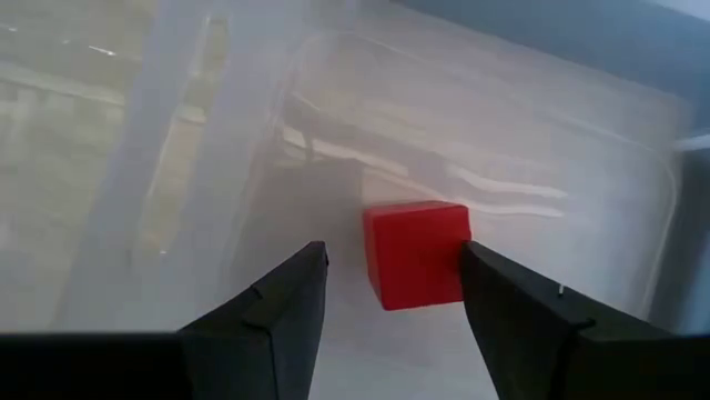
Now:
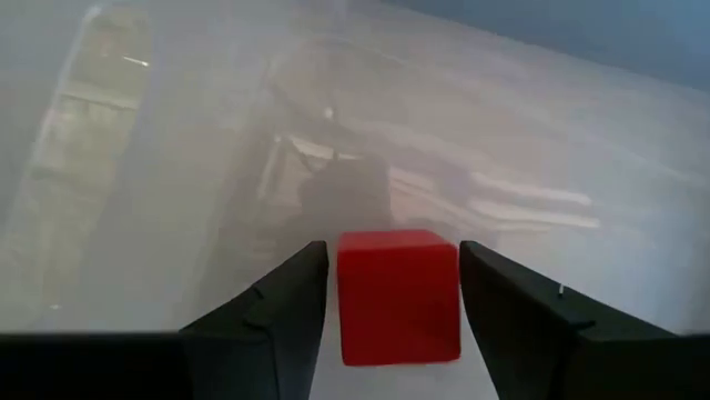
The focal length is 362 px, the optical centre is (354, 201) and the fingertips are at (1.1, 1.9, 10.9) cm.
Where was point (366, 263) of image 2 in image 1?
[395, 225]
